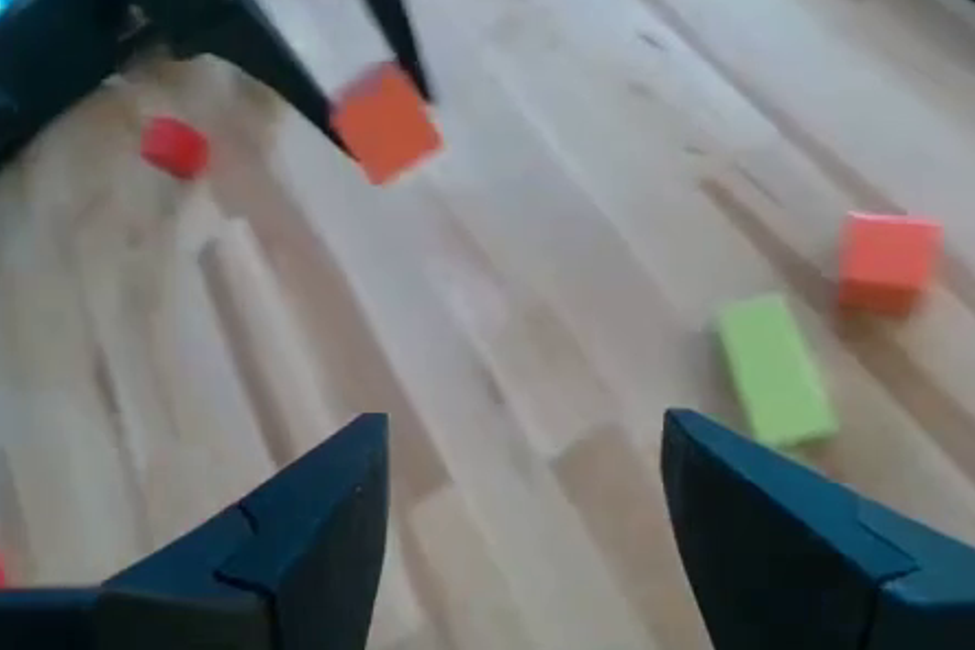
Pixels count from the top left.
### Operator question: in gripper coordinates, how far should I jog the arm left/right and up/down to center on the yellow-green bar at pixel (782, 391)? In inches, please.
4.6 in to the right / 2.9 in down.

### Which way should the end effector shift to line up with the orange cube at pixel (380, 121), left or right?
Left.

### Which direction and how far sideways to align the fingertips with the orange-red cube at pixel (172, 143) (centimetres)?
20.9 cm to the left.

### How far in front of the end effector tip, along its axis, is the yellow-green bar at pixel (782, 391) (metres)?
About 0.164 m.

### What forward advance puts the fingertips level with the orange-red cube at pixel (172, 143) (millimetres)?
About 391 mm.

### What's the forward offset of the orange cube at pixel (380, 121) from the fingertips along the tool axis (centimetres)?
About 19.1 cm.

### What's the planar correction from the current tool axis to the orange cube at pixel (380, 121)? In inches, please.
1.8 in to the left / 1.2 in up.

